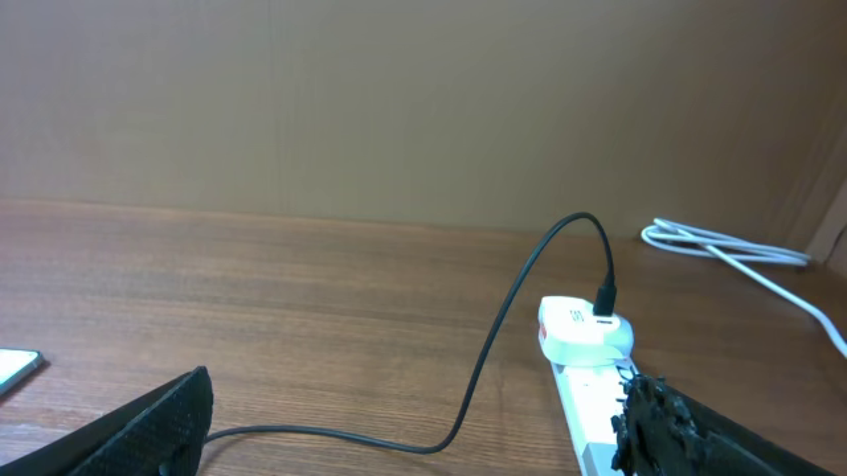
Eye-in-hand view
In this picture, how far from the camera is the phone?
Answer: approximately 33.3 centimetres
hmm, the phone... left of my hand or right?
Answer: left
